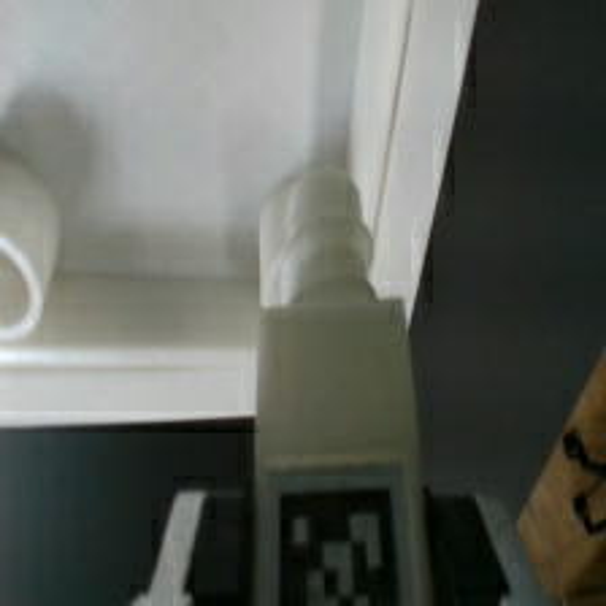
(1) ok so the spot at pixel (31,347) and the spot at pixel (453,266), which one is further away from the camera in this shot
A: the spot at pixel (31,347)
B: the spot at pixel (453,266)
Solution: B
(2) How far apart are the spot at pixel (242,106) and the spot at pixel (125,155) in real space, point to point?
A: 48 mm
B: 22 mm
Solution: A
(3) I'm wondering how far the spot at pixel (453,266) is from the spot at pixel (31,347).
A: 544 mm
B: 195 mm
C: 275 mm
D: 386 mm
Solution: B
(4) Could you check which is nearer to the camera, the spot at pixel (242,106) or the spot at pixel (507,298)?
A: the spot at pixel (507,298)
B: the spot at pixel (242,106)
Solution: B
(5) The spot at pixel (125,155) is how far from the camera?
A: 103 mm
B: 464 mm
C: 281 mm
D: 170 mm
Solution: D
